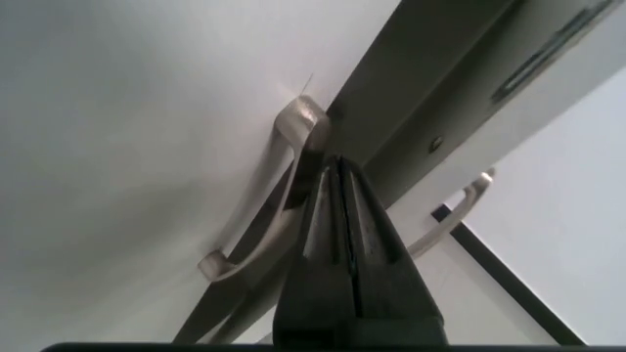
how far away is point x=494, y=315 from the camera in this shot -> 83.3 cm.
